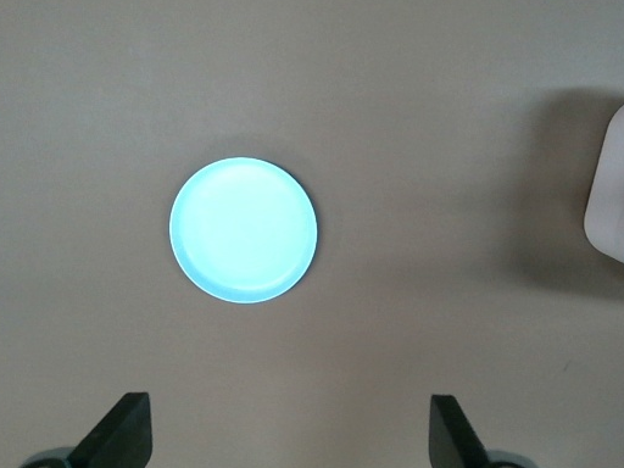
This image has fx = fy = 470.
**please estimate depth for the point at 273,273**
61.9 centimeters

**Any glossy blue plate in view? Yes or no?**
yes

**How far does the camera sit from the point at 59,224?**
62.2 centimeters

